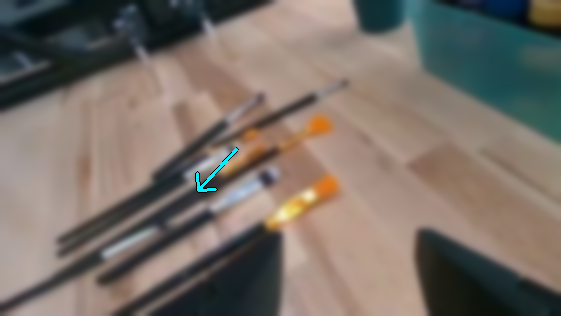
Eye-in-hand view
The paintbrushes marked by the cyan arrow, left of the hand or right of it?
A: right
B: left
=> B: left
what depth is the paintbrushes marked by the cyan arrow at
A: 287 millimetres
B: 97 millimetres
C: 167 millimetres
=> A: 287 millimetres
